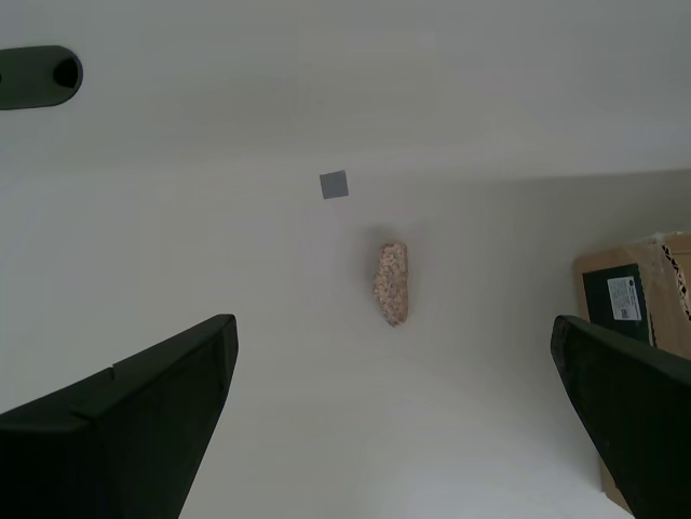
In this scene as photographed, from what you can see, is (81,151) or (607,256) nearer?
(607,256)

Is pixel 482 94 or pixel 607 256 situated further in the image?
pixel 482 94

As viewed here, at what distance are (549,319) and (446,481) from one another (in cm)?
16.0

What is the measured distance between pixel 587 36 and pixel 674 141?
12.1 cm

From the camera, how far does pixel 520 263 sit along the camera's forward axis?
14.41 inches

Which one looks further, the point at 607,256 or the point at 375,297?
the point at 375,297

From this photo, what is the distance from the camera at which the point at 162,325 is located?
0.37 meters

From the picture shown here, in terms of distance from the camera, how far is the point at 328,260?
37.0 cm

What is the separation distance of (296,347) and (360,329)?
56mm

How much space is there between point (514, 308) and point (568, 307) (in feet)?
0.15

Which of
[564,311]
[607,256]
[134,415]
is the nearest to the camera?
[134,415]

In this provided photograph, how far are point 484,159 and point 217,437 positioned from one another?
330mm

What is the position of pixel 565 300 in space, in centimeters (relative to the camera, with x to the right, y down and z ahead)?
(18.0, 2.9, 36.2)

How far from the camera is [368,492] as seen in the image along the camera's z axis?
349mm

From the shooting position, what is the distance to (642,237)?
1.196ft

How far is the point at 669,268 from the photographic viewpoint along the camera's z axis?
0.25 meters

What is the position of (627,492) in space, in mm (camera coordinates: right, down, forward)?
(53, 44, 82)

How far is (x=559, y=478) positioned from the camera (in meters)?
0.35

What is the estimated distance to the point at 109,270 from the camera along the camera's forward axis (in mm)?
374

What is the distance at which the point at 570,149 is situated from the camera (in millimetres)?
374

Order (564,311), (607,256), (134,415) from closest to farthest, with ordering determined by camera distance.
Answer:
(134,415) → (607,256) → (564,311)

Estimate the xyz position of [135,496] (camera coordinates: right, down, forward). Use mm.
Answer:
(-34, 36, 67)

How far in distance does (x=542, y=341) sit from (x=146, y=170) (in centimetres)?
37.7
